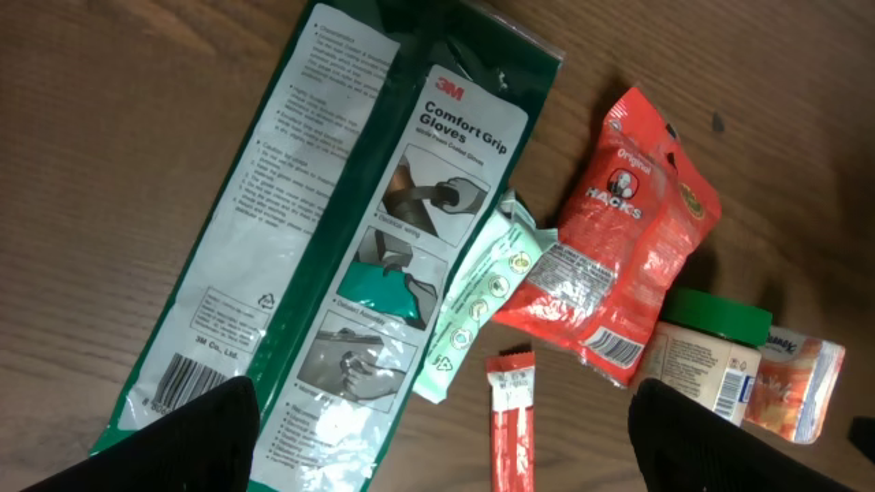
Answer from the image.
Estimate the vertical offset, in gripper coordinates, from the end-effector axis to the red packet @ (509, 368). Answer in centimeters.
12.3 cm down
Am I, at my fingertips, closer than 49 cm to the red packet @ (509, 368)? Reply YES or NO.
YES
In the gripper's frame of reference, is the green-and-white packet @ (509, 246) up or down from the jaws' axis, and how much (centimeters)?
4.0 cm down
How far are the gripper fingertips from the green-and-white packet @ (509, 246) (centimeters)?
approximately 16.8 cm
